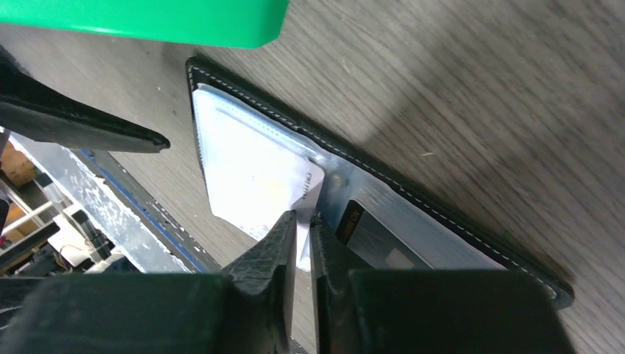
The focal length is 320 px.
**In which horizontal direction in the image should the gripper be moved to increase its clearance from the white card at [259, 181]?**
right

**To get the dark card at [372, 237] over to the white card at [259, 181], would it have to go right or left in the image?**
left

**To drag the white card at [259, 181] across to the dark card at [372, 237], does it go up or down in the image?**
down

